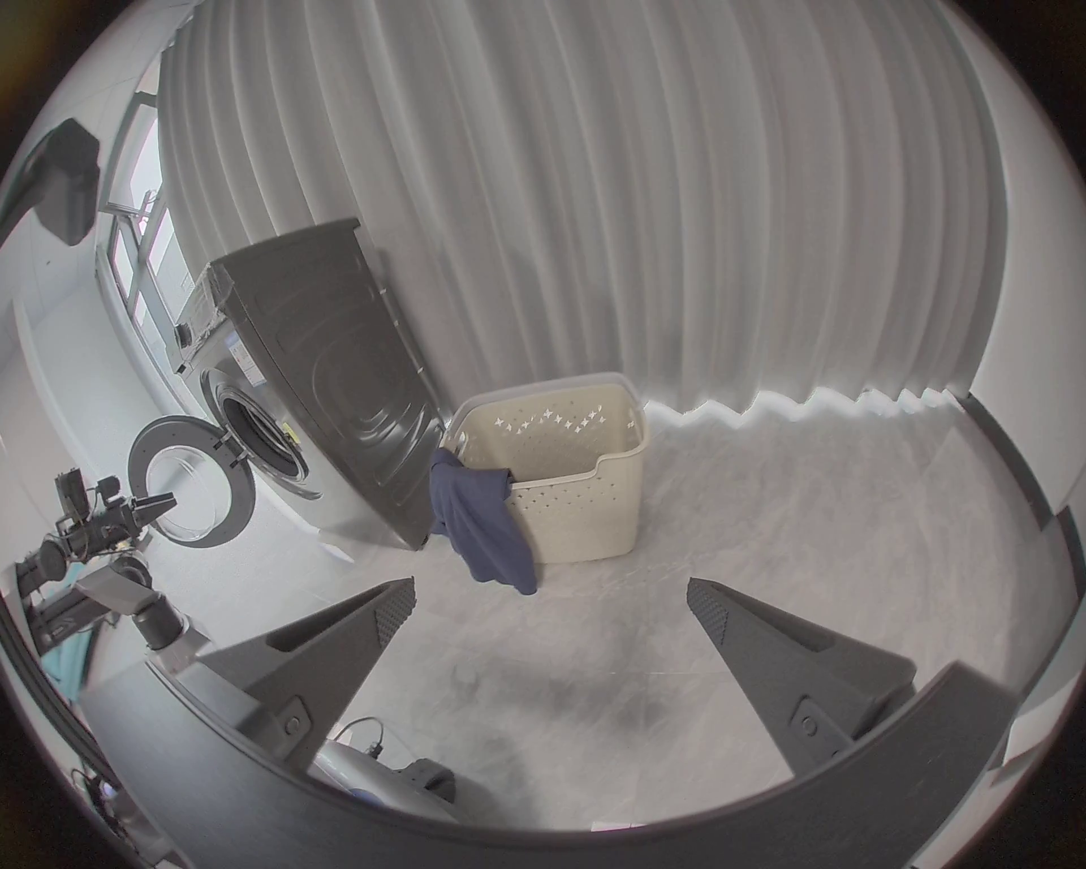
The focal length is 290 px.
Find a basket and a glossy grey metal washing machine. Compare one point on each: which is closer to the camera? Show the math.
Basket: at (570, 439), depth ~ 72.2 cm
Glossy grey metal washing machine: at (300, 366), depth ~ 46.3 cm
Comparison: 46.3 < 72.2
Closer: glossy grey metal washing machine
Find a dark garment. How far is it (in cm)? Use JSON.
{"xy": [473, 517], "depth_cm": 47.4}
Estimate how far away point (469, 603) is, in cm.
64.2
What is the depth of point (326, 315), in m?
0.52
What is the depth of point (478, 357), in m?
1.00
